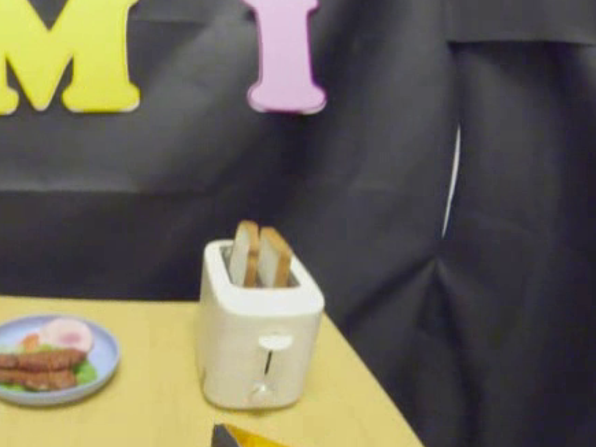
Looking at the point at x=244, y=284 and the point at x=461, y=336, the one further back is the point at x=461, y=336.
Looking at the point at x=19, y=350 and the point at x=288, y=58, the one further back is the point at x=288, y=58.
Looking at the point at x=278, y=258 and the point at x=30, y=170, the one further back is the point at x=30, y=170.
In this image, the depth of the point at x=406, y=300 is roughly 997 millimetres.
